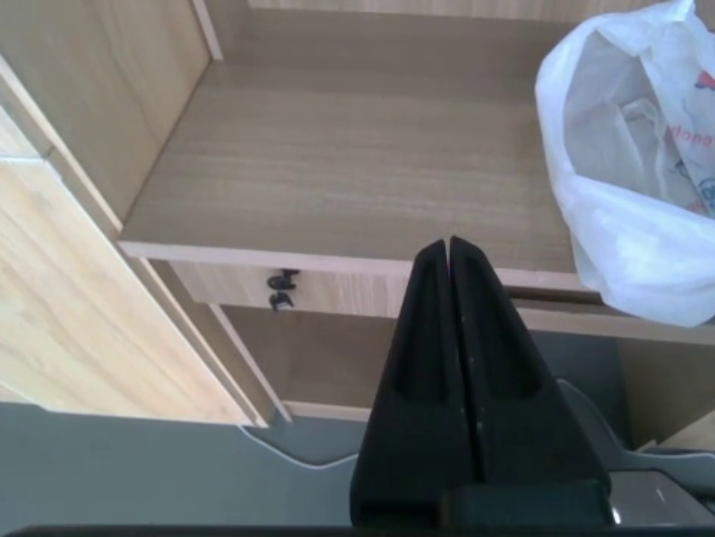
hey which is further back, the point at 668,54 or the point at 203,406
point at 203,406

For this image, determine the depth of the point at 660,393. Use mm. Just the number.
912

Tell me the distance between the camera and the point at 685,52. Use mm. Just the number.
508

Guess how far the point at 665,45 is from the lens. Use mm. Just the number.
517

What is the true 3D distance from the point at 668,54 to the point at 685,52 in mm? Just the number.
21

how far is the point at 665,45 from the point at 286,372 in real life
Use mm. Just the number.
856

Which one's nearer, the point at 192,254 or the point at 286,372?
point at 192,254

